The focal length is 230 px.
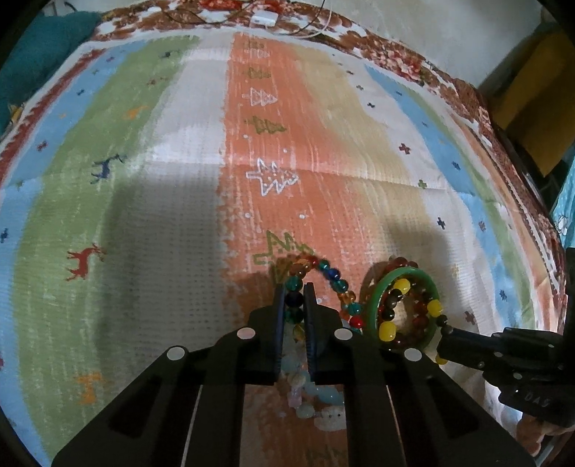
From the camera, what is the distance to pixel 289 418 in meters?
0.099

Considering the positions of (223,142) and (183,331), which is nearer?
(183,331)

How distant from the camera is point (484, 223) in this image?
10.54 inches

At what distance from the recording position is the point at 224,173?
6.52 inches

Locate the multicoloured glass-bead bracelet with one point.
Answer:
(331,277)

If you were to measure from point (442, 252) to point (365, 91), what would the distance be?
0.308 m

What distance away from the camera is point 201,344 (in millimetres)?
109

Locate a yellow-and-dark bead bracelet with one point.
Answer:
(388,331)

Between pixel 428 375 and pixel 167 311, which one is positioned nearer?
pixel 428 375

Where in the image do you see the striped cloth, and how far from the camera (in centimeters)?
(161, 220), 13.4 centimeters

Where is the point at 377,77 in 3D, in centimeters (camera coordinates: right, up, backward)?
(20.9, 37.1, -41.1)

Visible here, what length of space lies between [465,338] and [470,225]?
0.210m

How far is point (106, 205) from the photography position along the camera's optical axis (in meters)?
0.124

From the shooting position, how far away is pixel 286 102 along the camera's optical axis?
0.782 ft

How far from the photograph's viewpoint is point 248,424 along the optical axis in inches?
3.60

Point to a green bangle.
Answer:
(379, 290)

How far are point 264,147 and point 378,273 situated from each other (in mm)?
143

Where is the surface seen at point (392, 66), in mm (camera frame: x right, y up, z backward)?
(327, 536, -515)

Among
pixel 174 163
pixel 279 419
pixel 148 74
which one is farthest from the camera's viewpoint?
pixel 148 74

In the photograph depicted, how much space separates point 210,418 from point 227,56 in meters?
0.403

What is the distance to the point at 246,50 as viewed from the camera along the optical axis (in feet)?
0.958
